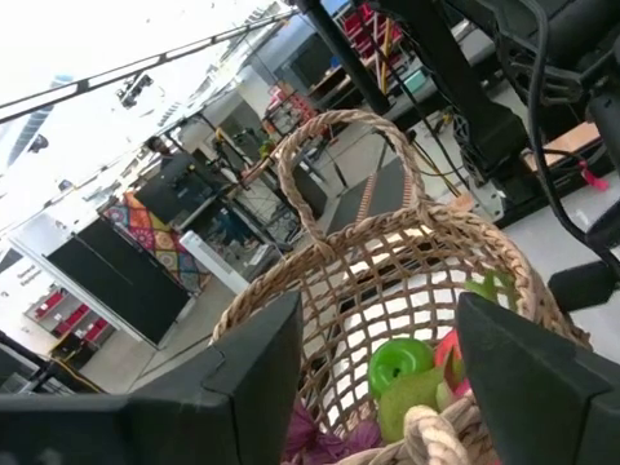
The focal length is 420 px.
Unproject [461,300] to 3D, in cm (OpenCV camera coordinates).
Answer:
(3.8, 1.7, 10.2)

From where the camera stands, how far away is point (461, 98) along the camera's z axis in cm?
51.2

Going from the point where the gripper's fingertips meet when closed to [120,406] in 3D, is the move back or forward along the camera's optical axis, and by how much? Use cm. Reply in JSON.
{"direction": "back", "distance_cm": 7.2}

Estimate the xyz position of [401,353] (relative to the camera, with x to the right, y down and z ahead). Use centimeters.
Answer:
(9.3, 12.3, 41.8)

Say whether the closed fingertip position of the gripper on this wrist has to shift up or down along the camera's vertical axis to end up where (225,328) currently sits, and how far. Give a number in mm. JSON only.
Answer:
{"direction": "down", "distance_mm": 64}

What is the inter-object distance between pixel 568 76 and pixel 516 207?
361 mm

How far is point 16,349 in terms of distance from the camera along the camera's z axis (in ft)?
9.14

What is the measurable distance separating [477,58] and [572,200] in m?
0.48

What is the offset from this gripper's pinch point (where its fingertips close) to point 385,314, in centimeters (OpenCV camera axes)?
(6.7, 7.3, 35.9)

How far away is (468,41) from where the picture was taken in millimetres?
984

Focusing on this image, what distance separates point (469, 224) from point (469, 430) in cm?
16.4

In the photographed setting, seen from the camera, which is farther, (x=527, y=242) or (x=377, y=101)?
(x=377, y=101)

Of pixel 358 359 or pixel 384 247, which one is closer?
pixel 384 247

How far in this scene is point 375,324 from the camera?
488 mm

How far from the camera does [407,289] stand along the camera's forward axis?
0.44 m

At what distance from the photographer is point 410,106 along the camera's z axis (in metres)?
1.00

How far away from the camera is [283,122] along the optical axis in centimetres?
506.8

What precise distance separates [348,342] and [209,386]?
44.7 centimetres

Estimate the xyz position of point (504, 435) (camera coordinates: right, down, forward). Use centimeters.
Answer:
(3.8, 4.0, 7.8)

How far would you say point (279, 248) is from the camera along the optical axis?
13.898ft

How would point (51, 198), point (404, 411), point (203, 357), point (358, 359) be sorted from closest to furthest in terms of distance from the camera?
point (203, 357) → point (404, 411) → point (358, 359) → point (51, 198)

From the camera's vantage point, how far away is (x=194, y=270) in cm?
512.1

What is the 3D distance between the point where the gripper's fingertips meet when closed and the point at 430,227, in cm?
26.7

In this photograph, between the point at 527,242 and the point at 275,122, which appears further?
the point at 275,122

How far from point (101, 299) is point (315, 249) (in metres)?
4.86

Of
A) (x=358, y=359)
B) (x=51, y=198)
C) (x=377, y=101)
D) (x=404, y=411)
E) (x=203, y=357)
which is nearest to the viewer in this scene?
(x=203, y=357)

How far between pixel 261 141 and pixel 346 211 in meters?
1.81
